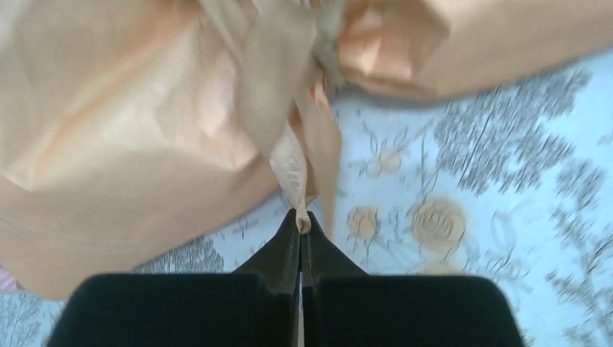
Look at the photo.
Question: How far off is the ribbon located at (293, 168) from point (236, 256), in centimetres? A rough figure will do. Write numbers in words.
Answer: eleven centimetres

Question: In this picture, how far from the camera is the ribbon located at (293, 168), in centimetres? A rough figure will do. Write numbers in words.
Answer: thirteen centimetres

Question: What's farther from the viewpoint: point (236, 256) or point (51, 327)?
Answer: point (51, 327)

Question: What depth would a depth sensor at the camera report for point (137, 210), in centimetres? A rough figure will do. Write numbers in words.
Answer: fifteen centimetres

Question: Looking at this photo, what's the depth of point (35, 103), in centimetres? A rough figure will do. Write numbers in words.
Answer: twelve centimetres

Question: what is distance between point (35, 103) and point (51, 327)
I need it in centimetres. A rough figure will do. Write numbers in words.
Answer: twenty-six centimetres

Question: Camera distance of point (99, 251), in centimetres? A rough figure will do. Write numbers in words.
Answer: seventeen centimetres

